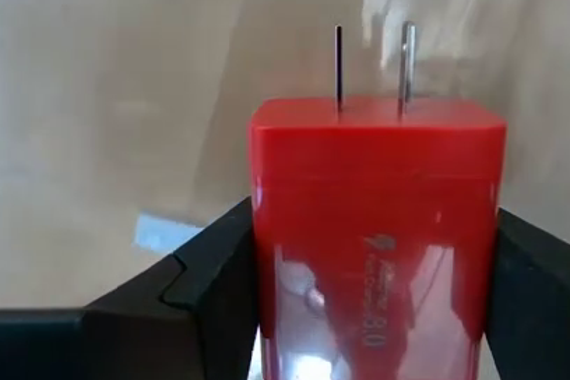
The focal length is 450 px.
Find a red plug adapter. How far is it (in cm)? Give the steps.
Location: (376, 169)
Opposite edges: (253, 205), (496, 205)
Span in the image = 496 - 253 = 243 px
True span ≈ 4.4 cm
Distance from the camera = focal length × true span / span in the image = 450 × 4.4 / 243 = 8.1 cm
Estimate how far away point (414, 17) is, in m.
0.100
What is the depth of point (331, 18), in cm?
9.9
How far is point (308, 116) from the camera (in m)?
0.086
